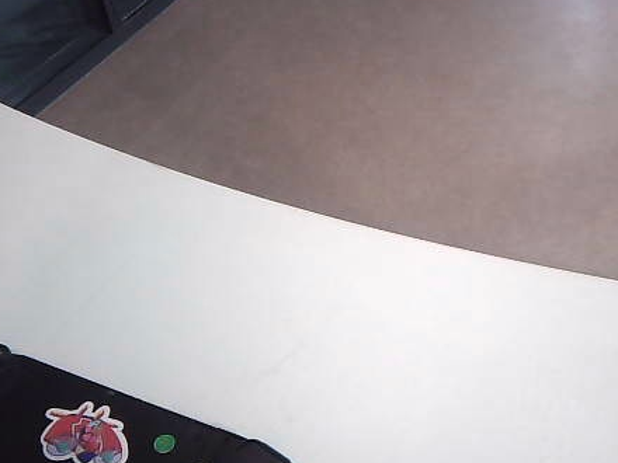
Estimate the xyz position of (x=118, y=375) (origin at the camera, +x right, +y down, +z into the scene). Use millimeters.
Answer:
(-109, 83, 368)

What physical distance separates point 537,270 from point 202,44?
5.934 feet

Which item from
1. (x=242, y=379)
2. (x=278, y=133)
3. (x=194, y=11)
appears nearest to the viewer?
(x=242, y=379)

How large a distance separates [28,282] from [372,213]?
3.744 feet

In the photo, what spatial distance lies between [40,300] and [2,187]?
0.12 meters

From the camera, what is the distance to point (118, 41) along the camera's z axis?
204.9 centimetres

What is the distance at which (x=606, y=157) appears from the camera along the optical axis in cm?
160.7

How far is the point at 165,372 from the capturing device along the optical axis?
0.37 m

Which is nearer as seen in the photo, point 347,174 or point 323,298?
point 323,298

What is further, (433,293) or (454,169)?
(454,169)

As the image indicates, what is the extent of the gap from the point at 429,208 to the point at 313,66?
66.6 centimetres

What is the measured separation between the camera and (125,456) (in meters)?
0.30

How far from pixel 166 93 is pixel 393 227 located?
82.3cm

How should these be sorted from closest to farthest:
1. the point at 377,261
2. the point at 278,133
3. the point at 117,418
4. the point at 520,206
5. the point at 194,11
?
the point at 117,418
the point at 377,261
the point at 520,206
the point at 278,133
the point at 194,11

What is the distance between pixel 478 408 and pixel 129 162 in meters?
0.31

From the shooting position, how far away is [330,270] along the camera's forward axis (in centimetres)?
41.6

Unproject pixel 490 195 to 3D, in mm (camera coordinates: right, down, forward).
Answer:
(438, -86, 1533)

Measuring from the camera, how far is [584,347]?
1.216ft

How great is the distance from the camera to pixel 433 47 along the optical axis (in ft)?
6.50

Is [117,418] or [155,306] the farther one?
[155,306]

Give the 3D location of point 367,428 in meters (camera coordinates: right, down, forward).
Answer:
(0.031, 0.106, 0.341)

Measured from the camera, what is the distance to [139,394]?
359 millimetres

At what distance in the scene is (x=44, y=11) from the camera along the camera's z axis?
179.3 cm
